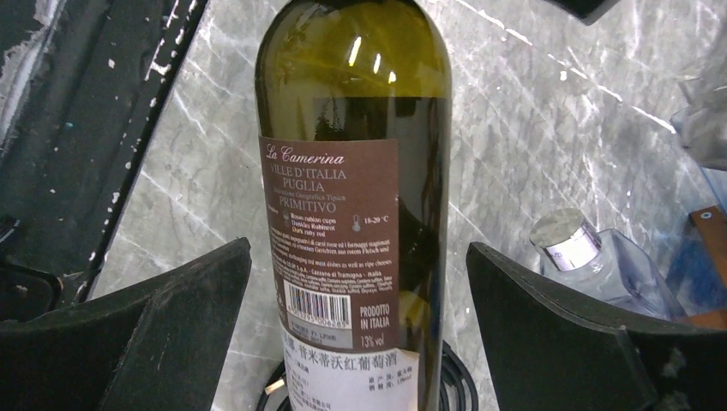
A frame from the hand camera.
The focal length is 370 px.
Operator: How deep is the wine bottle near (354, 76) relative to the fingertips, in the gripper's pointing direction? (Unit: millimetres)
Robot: About 21 mm along the axis.
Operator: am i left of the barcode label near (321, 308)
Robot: Nope.
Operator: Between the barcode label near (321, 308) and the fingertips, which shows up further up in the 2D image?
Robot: In the 2D image, the fingertips appear further up.
